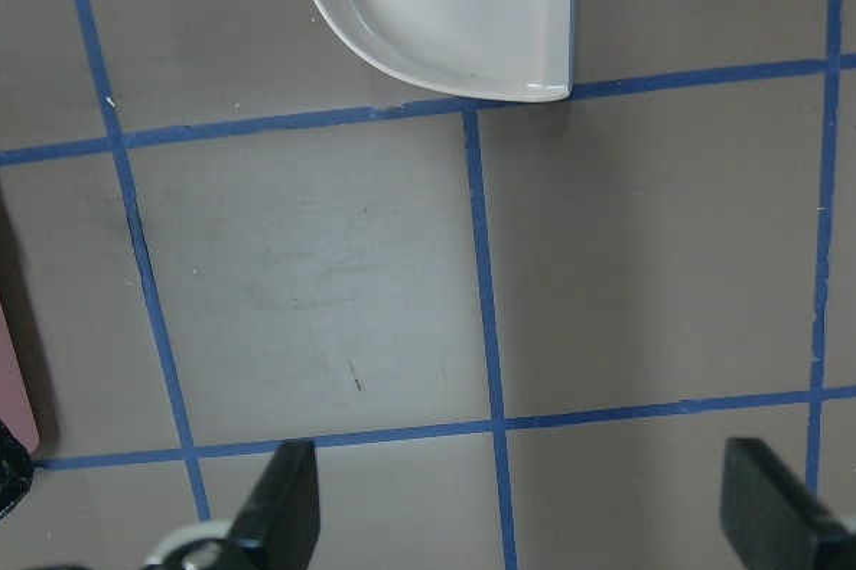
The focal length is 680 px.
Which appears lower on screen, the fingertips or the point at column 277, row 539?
the point at column 277, row 539
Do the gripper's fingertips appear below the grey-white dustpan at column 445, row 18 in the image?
yes
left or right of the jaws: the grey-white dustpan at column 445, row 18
left
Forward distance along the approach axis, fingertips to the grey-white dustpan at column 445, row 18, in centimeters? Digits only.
30
